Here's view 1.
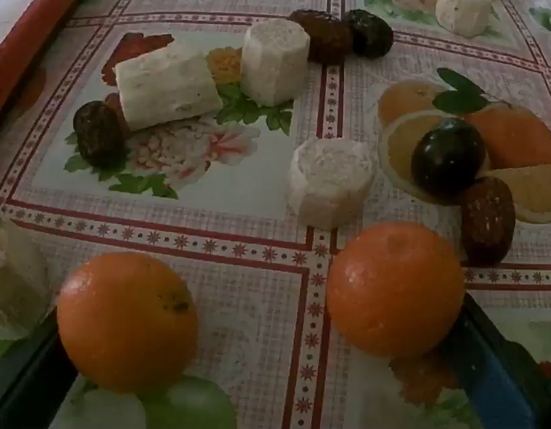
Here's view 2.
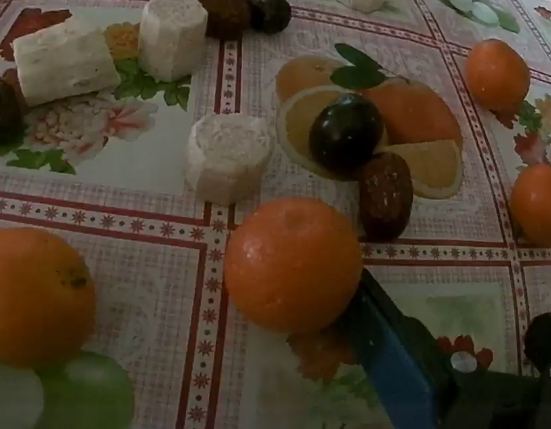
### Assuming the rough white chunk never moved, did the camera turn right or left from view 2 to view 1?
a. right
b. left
b

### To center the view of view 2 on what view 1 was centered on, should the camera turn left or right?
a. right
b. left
b

